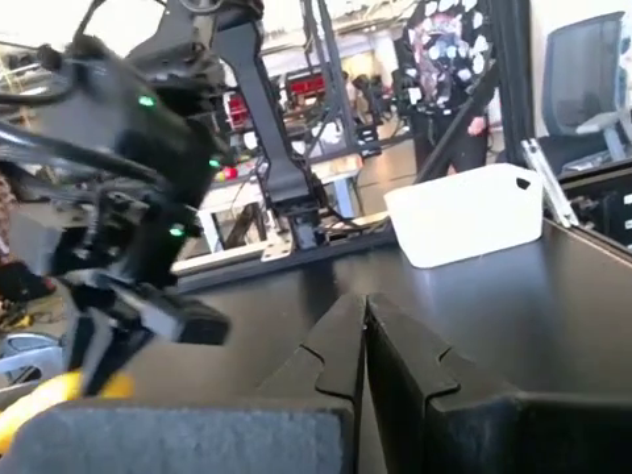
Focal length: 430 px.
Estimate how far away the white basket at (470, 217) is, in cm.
56.3
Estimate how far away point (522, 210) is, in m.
0.547
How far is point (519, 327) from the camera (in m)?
0.395
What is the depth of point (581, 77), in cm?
228.5
